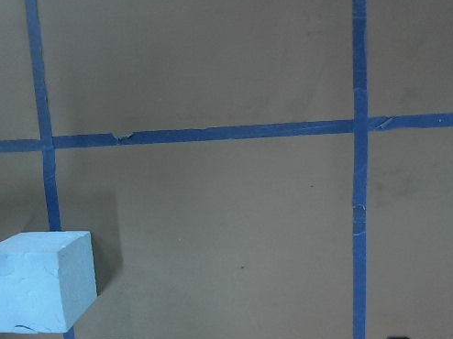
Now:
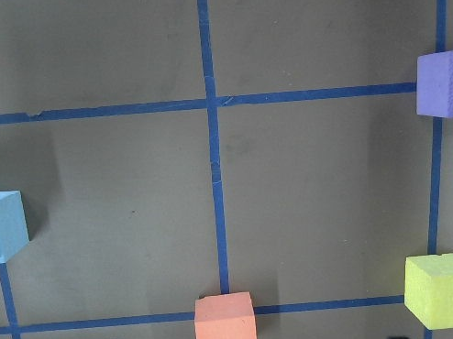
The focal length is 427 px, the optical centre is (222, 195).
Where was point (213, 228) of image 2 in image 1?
[349, 295]
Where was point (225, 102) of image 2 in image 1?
[380, 124]
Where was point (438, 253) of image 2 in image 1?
out of view
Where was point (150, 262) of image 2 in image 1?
[260, 335]
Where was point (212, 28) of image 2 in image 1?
[370, 24]
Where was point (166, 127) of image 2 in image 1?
[295, 157]
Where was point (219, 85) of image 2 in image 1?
[374, 101]
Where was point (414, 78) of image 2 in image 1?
out of view
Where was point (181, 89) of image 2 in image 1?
[319, 106]
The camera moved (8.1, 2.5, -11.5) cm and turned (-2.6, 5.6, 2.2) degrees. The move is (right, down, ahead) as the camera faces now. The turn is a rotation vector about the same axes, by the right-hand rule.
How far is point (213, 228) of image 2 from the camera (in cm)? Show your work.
Match in image 1: (349, 295)
Lens distortion: small
Corrected for the turn = (349, 295) rotated by (2.6, -5.6, -2.2) degrees = (307, 269)
Disparity in x = 307 - 213 = 94 px
Pixels from centre = 307 - 222 = 85 px
Depth = (focal length * move right - pixels from centre * move ahead) / disparity = (427 * 8.1 - 85 * (-11.5)) / 94 = (3458.7 - (-977.5)) / 94 = 4436.2 / 94 = 47.2 cm
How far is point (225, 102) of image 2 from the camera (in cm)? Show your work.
Match in image 1: (380, 124)
Lens distortion: small
Corrected for the turn = (380, 124) rotated by (2.6, -5.6, -2.2) degrees = (332, 101)
Disparity in x = 332 - 225 = 107 px
Pixels from centre = 332 - 222 = 110 px
Depth = (focal length * move right - pixels from centre * move ahead) / disparity = (427 * 8.1 - 110 * (-11.5)) / 107 = (3458.7 - (-1265)) / 107 = 4723.7 / 107 = 44.1 cm
